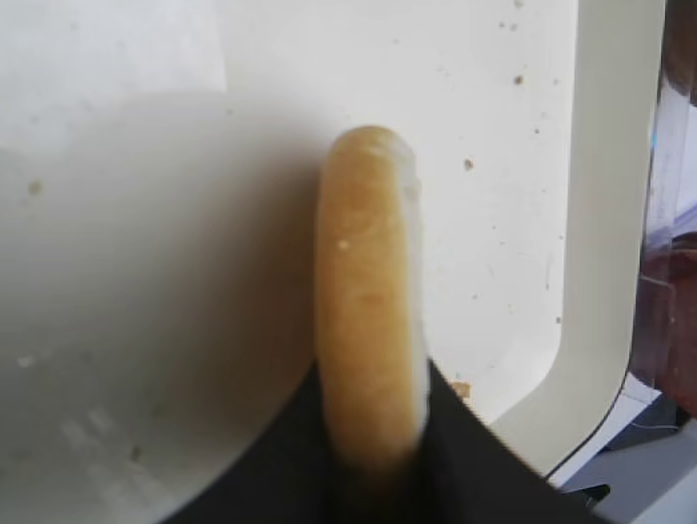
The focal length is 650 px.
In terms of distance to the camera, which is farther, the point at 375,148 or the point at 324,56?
the point at 324,56

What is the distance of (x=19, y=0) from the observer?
10.5cm

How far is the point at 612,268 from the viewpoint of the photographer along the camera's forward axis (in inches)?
9.01

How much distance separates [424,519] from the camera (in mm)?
88

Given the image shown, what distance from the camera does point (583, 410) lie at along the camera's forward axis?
244 millimetres

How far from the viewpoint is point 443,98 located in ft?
0.562

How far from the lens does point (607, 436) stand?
0.319 m

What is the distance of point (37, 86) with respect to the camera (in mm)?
110

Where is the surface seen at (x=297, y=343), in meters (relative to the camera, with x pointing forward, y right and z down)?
(0.163, -0.013, 0.020)

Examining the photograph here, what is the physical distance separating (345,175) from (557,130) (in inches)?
5.39

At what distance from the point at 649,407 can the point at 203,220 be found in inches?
12.20

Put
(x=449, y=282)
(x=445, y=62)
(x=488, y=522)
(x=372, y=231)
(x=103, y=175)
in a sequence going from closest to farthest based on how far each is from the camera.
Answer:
(x=488, y=522) < (x=372, y=231) < (x=103, y=175) < (x=445, y=62) < (x=449, y=282)

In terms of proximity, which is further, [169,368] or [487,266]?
[487,266]

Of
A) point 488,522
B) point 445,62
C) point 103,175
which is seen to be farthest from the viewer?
point 445,62

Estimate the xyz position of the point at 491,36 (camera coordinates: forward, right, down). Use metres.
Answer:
(0.177, 0.039, -0.061)

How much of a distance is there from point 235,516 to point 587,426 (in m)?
0.201

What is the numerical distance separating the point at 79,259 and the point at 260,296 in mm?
42

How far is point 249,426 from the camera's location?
0.161 metres

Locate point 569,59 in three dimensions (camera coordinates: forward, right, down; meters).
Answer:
(0.202, 0.069, -0.063)

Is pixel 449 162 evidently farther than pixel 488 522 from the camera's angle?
Yes

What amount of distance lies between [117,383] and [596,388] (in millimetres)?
180

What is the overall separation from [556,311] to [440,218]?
0.085m

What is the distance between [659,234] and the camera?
22.4 centimetres
